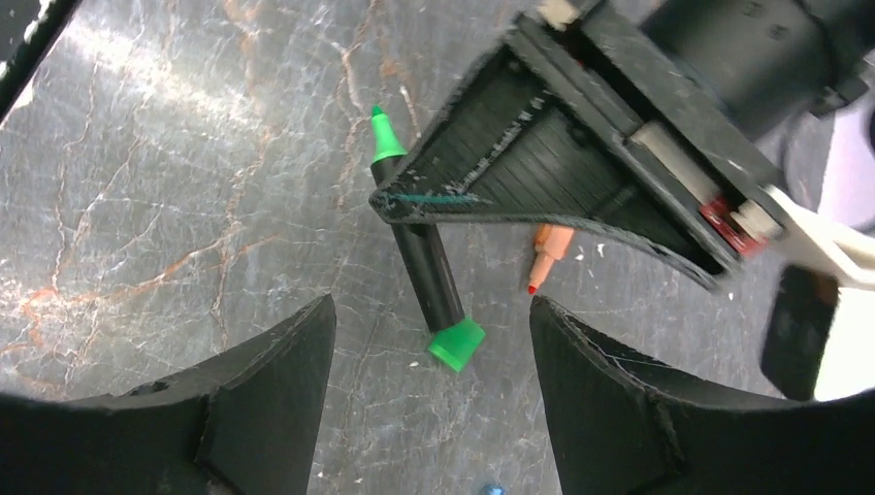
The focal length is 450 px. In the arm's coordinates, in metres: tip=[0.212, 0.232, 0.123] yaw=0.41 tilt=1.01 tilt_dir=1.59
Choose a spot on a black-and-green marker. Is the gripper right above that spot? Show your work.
Black-and-green marker: at (426, 283)
Where the gripper would land: (323, 279)
Error right in the picture ≈ 0.014 m
Error up in the picture ≈ 0.004 m
Picture right, in the arm's axes = (cos(yaw), sin(yaw)) = (cos(0.41), sin(0.41)) = (0.917, 0.399)
Picture up, in the arm's axes = (-sin(yaw), cos(yaw)) = (-0.399, 0.917)
Move = error right × picture right + error up × picture up = 0.014 × (0.917, 0.399) + 0.004 × (-0.399, 0.917) = (0.011, 0.009) m
Target = tip + move = (0.212, 0.232) + (0.011, 0.009) = (0.223, 0.241) m
Distance to move = √(0.011² + 0.009²) = 0.014 m
Lined up (within 0.02 m)? 0.014 < 0.02, so yes
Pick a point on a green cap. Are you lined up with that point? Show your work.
Green cap: at (457, 340)
Where the gripper would land: (323, 279)
Error right in the picture ≈ 0.079 m
Error up in the picture ≈ -0.039 m
Picture right, in the arm's axes = (cos(yaw), sin(yaw)) = (cos(0.41), sin(0.41)) = (0.917, 0.399)
Picture up, in the arm's axes = (-sin(yaw), cos(yaw)) = (-0.399, 0.917)
Move = error right × picture right + error up × picture up = 0.079 × (0.917, 0.399) + (-0.039) × (-0.399, 0.917) = (0.088, -0.004) m
Target = tip + move = (0.212, 0.232) + (0.088, -0.004) = (0.300, 0.228) m
Distance to move = √(0.088² + (-0.004)²) = 0.088 m
Lined up (within 0.02 m)? 0.088 ≥ 0.02, so no
